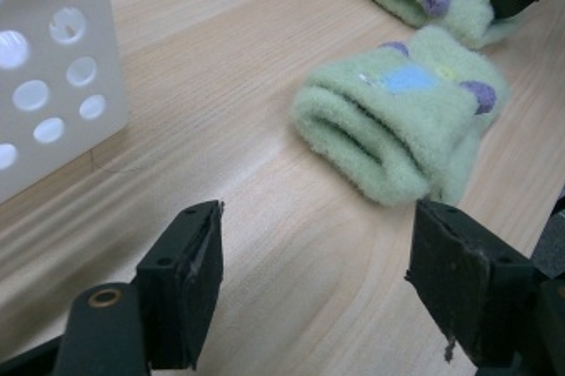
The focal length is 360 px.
Q1. how far and which way, in camera directions (left/right, up/down, forward/back), is the white perforated basket at 30,95 from the purple pom-pom at 482,90?
A) right by 16 cm; down by 2 cm; back by 7 cm
B) left by 16 cm; down by 2 cm; back by 7 cm
C) left by 16 cm; up by 2 cm; back by 7 cm
D) right by 16 cm; up by 2 cm; back by 7 cm
A1. B

Q2. which direction in depth does the white perforated basket at 30,95 travel to get to the green fleece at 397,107: farther from the camera or closer to it?
A) farther
B) closer
A2. A

Q3. Horizontally in the photo, is the path from the green fleece to the purple pom-pom to the right or to the left?
A) right
B) left
A3. A

Q4. Quick one: the green fleece narrower than 6 cm?
A) Yes
B) No
A4. B

